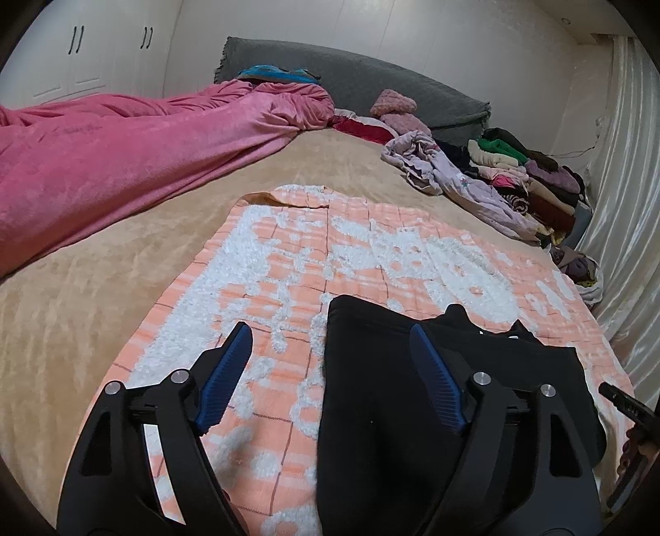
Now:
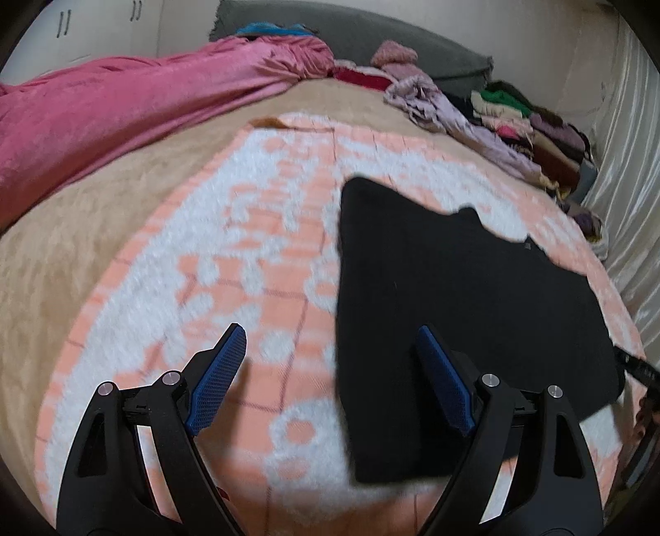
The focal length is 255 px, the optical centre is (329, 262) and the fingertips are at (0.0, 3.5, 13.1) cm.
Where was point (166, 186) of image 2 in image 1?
[157, 279]
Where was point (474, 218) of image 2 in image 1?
[462, 319]
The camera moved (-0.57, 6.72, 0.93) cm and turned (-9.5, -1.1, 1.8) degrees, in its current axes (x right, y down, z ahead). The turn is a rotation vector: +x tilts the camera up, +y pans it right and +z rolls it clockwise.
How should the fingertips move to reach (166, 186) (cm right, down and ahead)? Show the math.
Same point in image 1: (157, 279)
Lens distortion: too large to triangulate
Depth by eye ≈ 22.2 cm
Right of the camera ≈ -17.4 cm
Down from the camera ≈ -8.1 cm
From the fingertips = (right, down, depth) − fingertips = (-17.4, -8.1, 22.2) − (0.0, 3.5, 13.1) = (-17.4, -11.6, 9.1) cm
Would the fingertips close on that exact spot? no
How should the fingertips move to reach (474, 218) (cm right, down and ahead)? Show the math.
Same point in image 1: (462, 319)
Lens distortion: too large to triangulate
Depth by eye ≈ 25.1 cm
Right of the camera ≈ 16.3 cm
Down from the camera ≈ -5.0 cm
From the fingertips = (right, down, depth) − fingertips = (16.3, -5.0, 25.1) − (0.0, 3.5, 13.1) = (16.3, -8.5, 12.0) cm
Would the fingertips close on that exact spot? no
